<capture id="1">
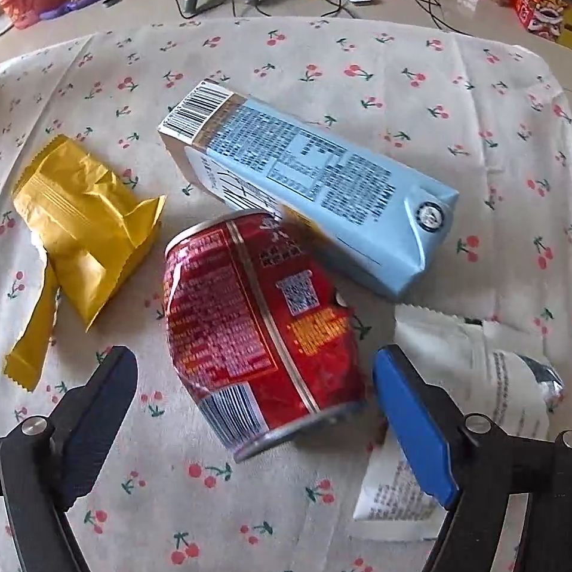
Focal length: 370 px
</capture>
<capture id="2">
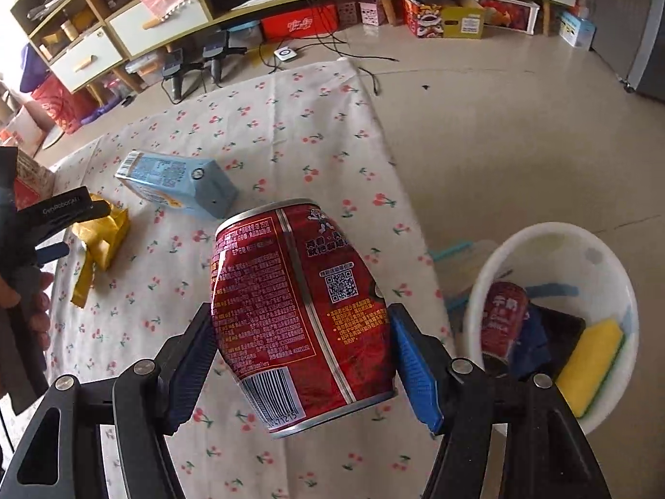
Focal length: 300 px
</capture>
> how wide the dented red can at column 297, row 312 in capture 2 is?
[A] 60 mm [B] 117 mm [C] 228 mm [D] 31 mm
[A] 60 mm
